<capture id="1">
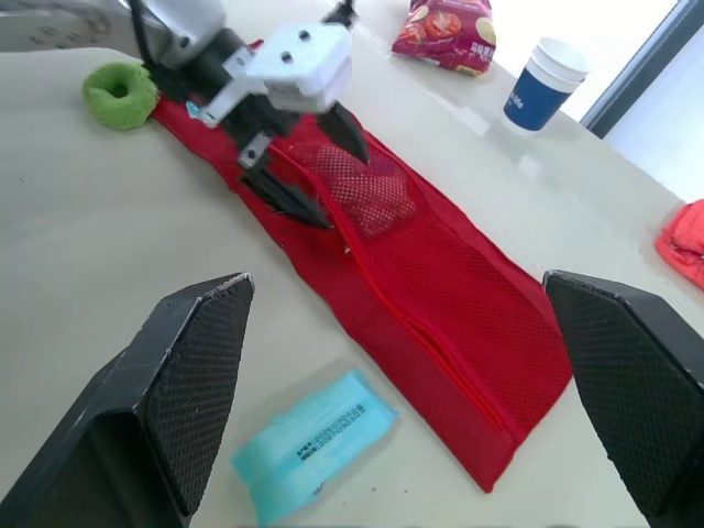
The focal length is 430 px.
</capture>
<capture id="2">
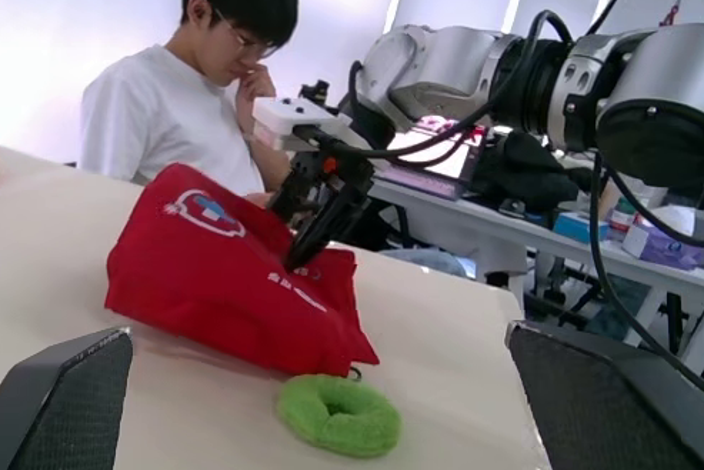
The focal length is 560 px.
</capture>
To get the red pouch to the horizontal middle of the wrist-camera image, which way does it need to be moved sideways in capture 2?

right

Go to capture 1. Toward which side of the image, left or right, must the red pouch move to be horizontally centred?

left

